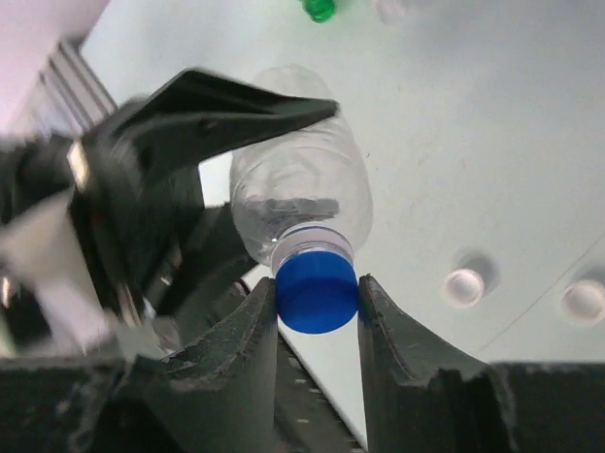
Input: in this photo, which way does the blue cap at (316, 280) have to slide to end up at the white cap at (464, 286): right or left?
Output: Right
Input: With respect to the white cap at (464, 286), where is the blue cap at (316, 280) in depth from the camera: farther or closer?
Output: Closer
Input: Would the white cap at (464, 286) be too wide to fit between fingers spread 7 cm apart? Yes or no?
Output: No
